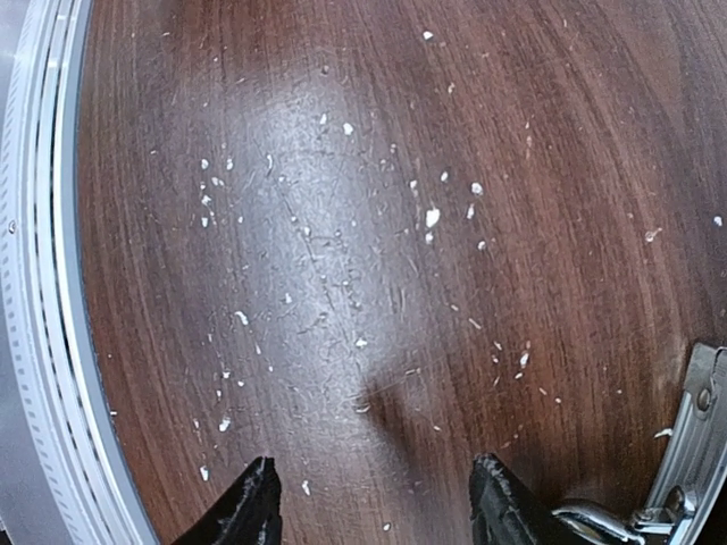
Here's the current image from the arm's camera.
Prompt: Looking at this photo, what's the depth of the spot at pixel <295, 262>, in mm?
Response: Roughly 126 mm from the viewpoint.

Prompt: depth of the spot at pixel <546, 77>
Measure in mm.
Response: 98 mm from the camera.

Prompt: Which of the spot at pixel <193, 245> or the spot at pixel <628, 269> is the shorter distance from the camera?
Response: The spot at pixel <628, 269> is closer to the camera.

